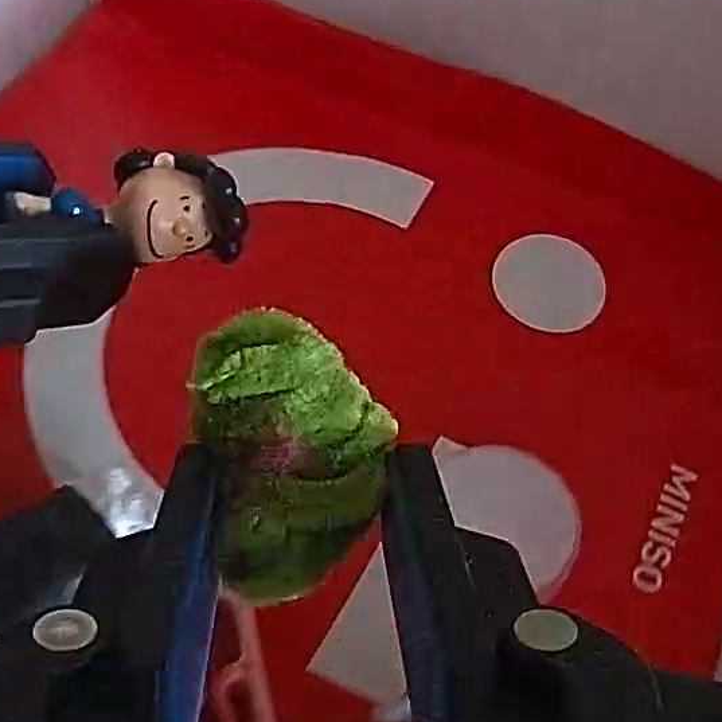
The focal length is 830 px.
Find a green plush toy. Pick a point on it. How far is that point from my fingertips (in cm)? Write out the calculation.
Where the fingertips would meet: at (303, 493), depth: about 12.9 cm
Green plush toy: at (292, 424), depth: about 11.6 cm
Forward = object depth - fingertip depth = 11.6 - 12.9 = -1.3 cm
Right of the fingertips: about -0.2 cm
Down from the fingertips: about -1.4 cm
Straight-line distance = sqrt(forward^2 + right^2 + down^2) = sqrt((-1.3)^2 + (-0.2)^2 + (-1.4)^2) = 1.9 cm
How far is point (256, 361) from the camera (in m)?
0.12
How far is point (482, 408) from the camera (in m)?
0.20
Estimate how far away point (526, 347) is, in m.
0.21
